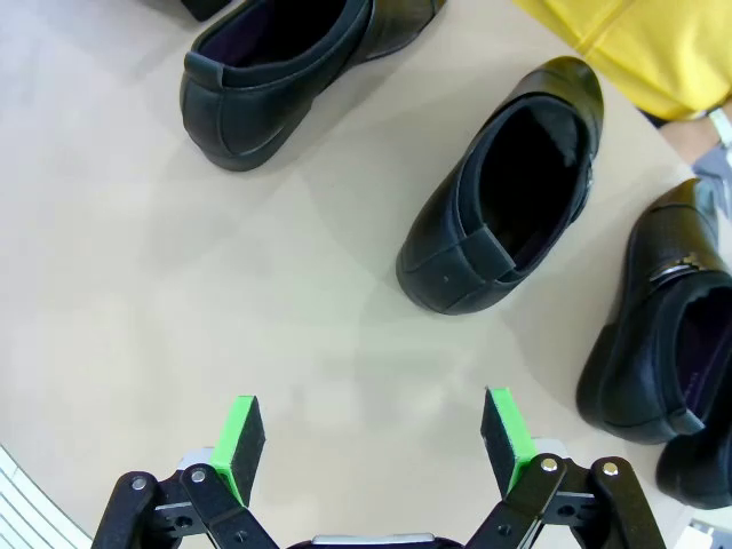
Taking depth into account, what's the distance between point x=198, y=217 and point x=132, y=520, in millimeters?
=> About 215 mm apart.
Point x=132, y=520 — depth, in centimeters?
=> Roughly 7.5 cm.
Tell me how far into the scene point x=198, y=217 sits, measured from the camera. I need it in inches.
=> Point x=198, y=217 sits about 10.1 in away.
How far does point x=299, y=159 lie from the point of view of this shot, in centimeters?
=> I'd estimate 27.4 cm.
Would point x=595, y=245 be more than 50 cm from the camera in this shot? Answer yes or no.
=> no
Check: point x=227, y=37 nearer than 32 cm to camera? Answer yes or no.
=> yes
